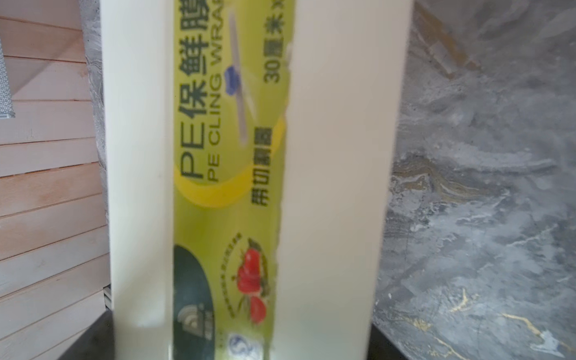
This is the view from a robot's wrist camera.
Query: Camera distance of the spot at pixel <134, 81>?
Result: 6.2 cm
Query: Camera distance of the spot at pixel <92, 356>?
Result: 6.6 cm
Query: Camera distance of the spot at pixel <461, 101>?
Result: 18.2 cm
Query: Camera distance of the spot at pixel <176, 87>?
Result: 6.1 cm
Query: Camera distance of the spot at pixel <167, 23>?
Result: 5.9 cm
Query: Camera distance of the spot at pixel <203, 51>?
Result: 5.9 cm
